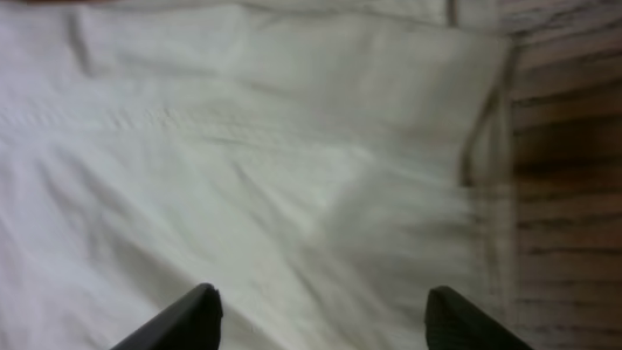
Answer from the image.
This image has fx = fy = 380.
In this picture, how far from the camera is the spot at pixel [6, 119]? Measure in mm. Approximately 246 mm.
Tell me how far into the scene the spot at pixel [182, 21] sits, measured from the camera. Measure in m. Approximately 0.17 m.
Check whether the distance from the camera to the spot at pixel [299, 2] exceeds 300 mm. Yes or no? No.
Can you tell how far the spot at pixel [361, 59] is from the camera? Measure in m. Approximately 0.13 m.
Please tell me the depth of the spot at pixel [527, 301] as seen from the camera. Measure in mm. Approximately 126 mm.
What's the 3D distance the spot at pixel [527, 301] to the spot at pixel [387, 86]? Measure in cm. Approximately 9 cm.
